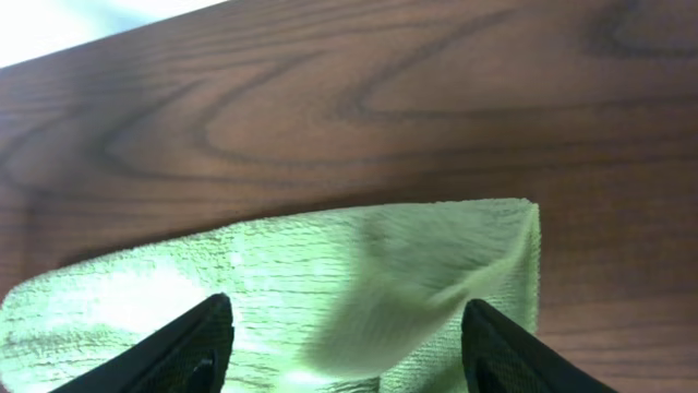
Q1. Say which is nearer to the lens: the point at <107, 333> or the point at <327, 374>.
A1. The point at <327, 374> is closest.

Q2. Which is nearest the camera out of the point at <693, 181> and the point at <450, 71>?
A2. The point at <693, 181>, I think.

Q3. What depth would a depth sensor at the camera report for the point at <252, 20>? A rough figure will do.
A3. About 25 centimeters.

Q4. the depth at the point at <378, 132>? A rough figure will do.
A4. Approximately 20 centimeters.

